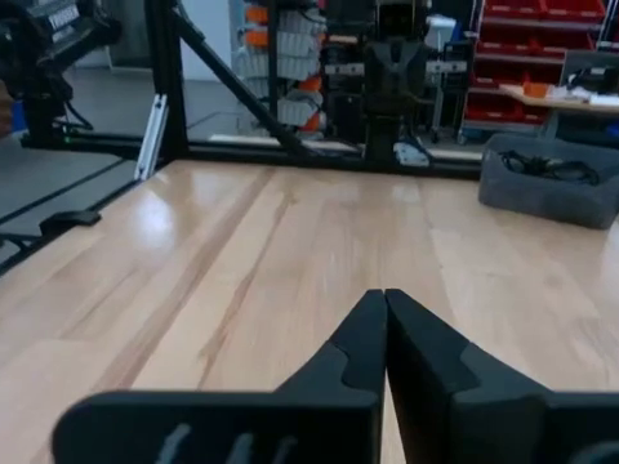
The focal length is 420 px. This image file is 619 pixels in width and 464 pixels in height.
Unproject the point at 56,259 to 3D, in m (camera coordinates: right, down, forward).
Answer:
(-0.246, 0.027, 0.423)

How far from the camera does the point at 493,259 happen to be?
0.438 meters

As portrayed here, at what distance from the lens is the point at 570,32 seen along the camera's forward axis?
10.987ft

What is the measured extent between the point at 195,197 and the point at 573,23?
397.8cm

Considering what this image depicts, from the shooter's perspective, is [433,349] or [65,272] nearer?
[433,349]

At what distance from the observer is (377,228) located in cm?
50.2

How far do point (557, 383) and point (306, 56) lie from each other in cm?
248.1

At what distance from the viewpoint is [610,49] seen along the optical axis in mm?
3334

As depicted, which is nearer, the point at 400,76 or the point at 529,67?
the point at 400,76

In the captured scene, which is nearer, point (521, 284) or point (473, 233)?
point (521, 284)

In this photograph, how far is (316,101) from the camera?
2820mm

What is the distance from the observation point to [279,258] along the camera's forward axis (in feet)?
1.421

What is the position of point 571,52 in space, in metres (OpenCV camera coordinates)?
(1.548, -1.063, 2.331)

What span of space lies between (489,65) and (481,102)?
12.53 inches

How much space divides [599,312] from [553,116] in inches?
99.25

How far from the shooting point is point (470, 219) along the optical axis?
1.743ft

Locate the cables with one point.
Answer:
[552, 164]

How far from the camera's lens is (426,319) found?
3.28 inches
